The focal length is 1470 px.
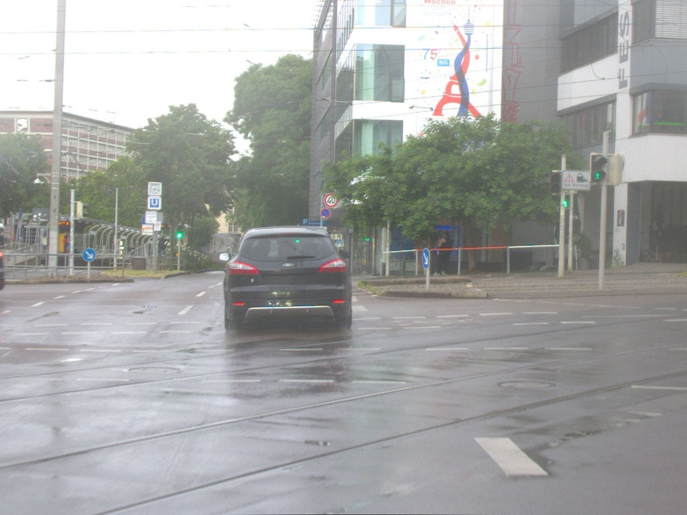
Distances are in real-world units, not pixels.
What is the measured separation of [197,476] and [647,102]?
43516 millimetres

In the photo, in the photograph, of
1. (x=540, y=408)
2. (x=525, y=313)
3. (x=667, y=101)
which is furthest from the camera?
(x=667, y=101)

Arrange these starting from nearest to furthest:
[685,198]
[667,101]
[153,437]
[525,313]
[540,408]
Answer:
[153,437] → [540,408] → [525,313] → [667,101] → [685,198]

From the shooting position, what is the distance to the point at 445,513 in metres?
8.04

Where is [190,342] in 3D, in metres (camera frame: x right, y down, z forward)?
(-1.95, 1.08, 18.81)

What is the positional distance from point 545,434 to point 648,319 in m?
11.0

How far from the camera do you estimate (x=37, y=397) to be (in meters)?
13.0

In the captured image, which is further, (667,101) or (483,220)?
(483,220)

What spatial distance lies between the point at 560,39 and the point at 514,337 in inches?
1757

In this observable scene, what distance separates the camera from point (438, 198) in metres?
52.7

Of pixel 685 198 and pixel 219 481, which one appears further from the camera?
pixel 685 198

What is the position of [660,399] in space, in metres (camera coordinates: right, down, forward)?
(2.84, 1.27, 13.18)

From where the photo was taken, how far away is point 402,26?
60638 mm

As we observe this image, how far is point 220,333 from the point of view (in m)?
19.6

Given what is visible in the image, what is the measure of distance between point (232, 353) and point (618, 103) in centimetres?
3871

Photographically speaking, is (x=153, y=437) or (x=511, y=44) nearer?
(x=153, y=437)

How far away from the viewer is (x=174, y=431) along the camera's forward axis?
10.8 meters

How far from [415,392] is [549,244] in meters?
46.0

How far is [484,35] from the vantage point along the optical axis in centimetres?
6068

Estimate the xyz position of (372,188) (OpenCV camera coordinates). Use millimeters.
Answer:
(1218, -2843, 60533)

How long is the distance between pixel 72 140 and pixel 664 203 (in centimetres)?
2313

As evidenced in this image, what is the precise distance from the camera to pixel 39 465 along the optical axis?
30.9ft

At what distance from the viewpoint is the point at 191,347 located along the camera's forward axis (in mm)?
18111
